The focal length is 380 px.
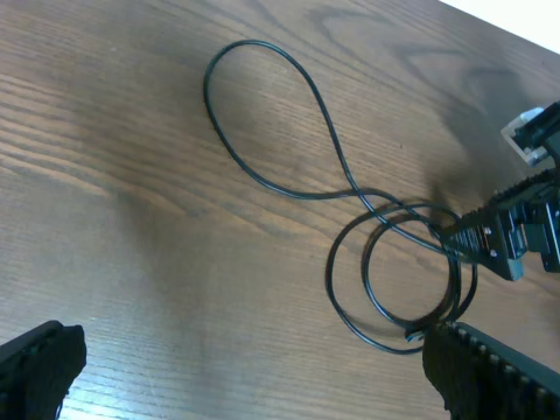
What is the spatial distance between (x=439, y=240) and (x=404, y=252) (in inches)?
1.88

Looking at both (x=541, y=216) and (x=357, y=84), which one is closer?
(x=541, y=216)

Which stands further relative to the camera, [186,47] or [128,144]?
[186,47]

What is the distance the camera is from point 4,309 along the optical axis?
264 mm

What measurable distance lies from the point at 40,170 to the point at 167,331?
166 millimetres

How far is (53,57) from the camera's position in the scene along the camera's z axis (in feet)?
1.031

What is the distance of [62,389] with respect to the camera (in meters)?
0.082

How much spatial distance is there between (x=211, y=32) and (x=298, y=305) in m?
0.279

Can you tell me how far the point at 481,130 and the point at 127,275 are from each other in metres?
0.435

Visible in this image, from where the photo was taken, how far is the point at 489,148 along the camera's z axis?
1.556ft

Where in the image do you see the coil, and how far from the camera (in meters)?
[407, 286], 0.392 meters

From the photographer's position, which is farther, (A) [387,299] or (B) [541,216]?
(A) [387,299]

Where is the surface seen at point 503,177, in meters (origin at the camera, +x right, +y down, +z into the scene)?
(0.269, -0.039, 0.472)

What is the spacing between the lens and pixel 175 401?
0.963 feet

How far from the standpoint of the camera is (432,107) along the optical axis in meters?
0.455

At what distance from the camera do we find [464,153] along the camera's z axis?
0.459 meters

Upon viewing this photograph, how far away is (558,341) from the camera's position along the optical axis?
1.468ft

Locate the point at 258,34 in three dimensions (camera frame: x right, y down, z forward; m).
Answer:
(-0.023, -0.182, 0.392)
